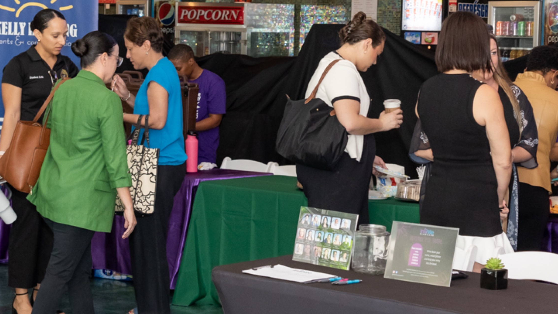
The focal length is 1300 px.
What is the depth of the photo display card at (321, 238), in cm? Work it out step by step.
Edge pixels: (296, 233), (353, 243)
Real span ≈ 19.2 cm
Apparent span = √((353 - 296)² + (243 - 233)²) = 58 px
Distance = focal length · real span / apparent span = 1300 · 19.2 / 58 = 430.3 cm
